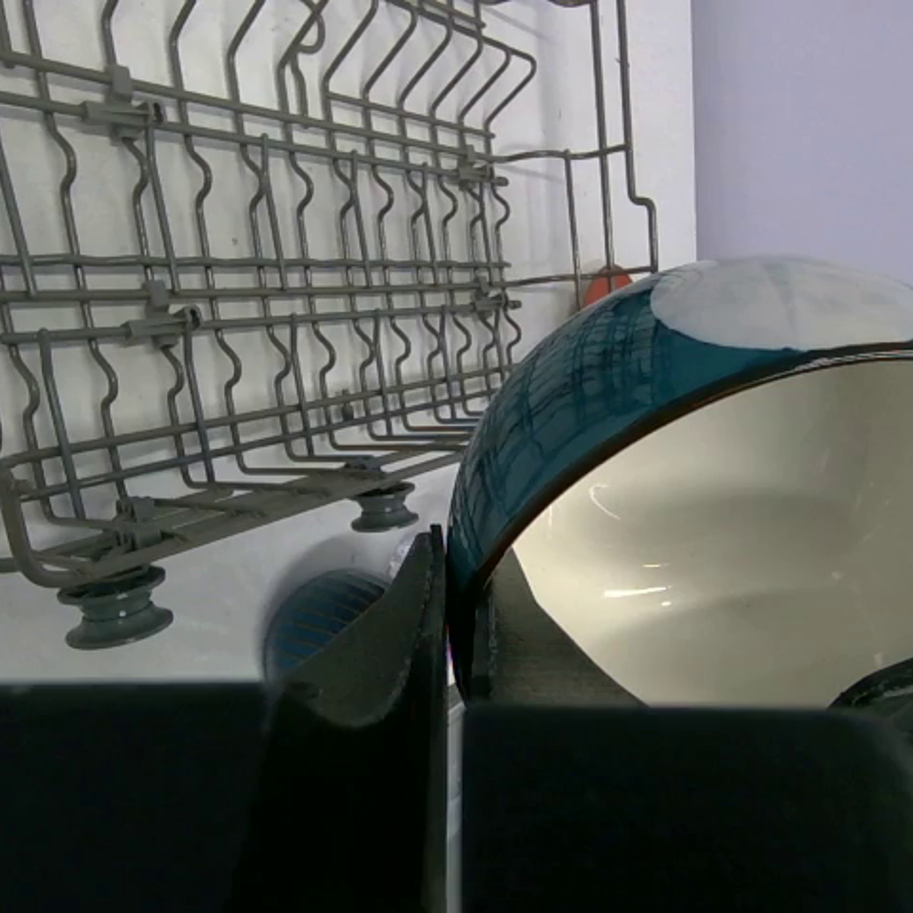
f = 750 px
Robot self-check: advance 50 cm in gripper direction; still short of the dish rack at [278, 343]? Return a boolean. False
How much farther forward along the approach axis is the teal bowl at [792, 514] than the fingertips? 1.9 cm.
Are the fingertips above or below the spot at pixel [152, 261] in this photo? Below.
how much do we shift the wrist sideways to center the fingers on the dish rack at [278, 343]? Left 10.7 cm.
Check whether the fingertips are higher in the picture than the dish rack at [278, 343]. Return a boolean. False.
